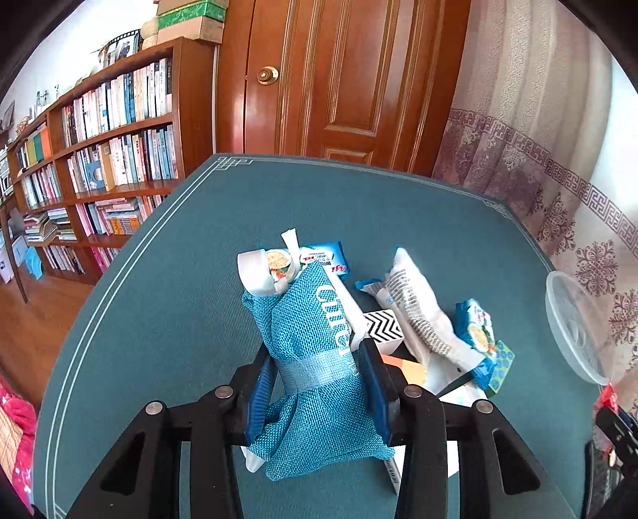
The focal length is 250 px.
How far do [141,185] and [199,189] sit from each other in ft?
2.010

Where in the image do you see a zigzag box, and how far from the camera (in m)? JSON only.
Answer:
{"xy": [382, 325], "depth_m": 0.190}

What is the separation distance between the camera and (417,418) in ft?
0.201

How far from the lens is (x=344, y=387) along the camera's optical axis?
89 mm

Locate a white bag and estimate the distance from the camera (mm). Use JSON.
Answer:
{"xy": [414, 307], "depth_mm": 194}

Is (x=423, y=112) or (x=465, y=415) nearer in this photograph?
(x=465, y=415)

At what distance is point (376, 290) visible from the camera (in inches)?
9.09

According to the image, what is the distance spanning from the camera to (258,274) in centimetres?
10.5

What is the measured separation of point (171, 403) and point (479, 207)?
0.628 m

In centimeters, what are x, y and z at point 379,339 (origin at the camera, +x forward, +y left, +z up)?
(18.1, -4.4, -4.5)

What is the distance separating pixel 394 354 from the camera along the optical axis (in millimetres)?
202

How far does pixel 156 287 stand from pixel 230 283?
87 millimetres

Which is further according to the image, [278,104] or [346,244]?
[278,104]

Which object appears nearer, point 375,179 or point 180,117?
point 375,179

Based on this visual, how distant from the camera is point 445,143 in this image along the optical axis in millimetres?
654

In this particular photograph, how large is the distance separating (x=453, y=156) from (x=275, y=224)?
58.5 centimetres

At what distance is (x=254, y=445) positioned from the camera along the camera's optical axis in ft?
0.250

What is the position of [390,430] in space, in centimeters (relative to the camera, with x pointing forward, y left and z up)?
(6.2, -2.1, -4.5)

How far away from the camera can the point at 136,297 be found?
0.211 metres
